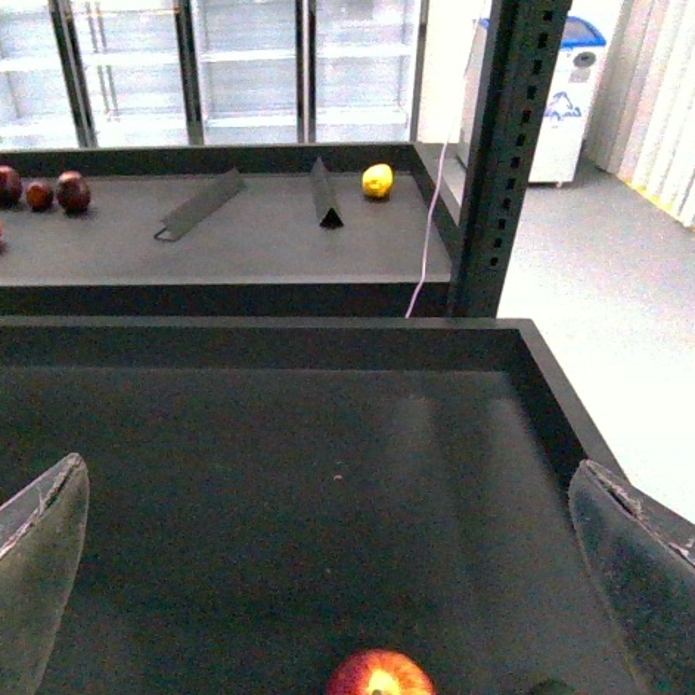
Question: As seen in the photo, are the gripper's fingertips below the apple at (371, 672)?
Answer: No.

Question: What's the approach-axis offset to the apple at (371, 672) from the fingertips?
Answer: Approximately 0.163 metres.

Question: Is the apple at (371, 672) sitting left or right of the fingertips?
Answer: That's right.

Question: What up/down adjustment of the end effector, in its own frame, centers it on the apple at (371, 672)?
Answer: The gripper should go 0.329 metres down.

